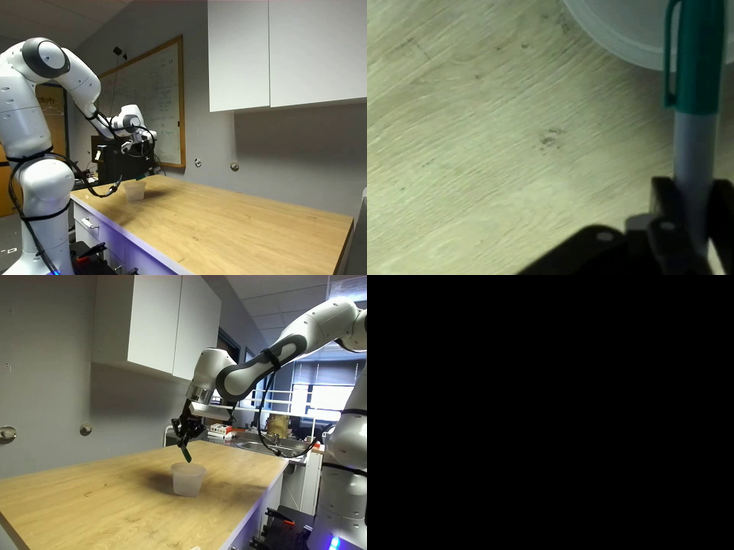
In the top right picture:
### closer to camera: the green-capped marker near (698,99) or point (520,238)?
the green-capped marker near (698,99)

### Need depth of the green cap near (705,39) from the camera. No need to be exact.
about 141 mm

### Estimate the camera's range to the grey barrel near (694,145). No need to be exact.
about 148 mm

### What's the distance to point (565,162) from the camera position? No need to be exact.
about 324 mm

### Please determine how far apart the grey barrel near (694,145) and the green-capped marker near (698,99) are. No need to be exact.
about 16 mm

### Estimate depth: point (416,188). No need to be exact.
about 335 mm

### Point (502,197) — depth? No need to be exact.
about 341 mm

